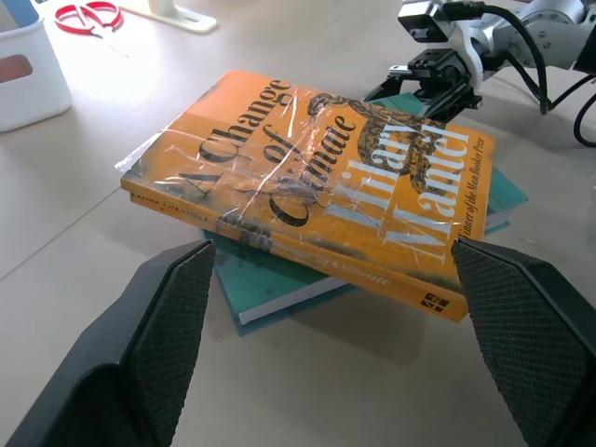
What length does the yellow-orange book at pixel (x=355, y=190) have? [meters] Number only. 0.226
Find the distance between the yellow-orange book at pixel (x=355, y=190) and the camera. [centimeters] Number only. 23.3
